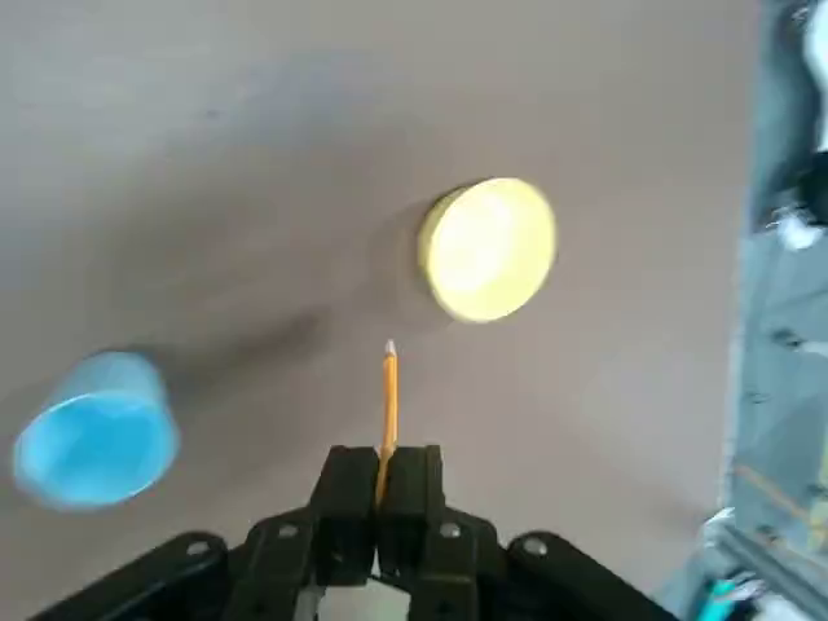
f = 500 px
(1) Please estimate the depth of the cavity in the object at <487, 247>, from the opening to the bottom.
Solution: approximately 4 cm
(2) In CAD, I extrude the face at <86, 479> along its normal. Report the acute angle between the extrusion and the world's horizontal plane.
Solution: approximately 9°
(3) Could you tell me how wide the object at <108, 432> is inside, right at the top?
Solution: approximately 7 cm
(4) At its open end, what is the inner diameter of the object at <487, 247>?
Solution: approximately 11 cm
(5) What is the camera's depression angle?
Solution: approximately 58°
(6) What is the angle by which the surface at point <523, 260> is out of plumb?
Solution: approximately 30°
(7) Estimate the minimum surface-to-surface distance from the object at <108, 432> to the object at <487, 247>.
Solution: approximately 20 cm
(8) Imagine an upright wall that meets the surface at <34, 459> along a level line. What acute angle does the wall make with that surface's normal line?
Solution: approximately 80°
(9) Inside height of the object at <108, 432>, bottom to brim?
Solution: approximately 7 cm
